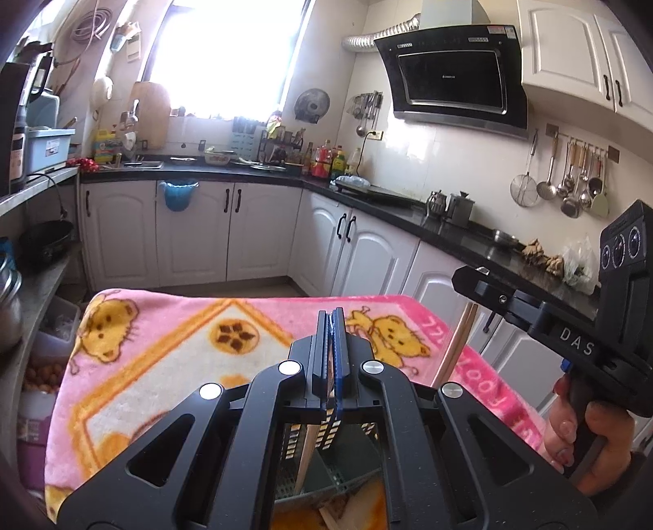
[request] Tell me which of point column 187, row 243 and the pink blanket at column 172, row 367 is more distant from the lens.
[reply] point column 187, row 243
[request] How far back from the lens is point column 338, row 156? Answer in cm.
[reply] approx. 176.1 centimeters
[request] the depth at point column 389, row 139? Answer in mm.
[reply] approx. 1587 millimeters
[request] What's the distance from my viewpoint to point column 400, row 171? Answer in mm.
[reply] approx. 1542 millimeters
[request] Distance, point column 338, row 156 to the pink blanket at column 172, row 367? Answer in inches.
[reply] approx. 69.4 inches
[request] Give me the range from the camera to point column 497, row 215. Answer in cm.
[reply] approx. 105.6 centimeters
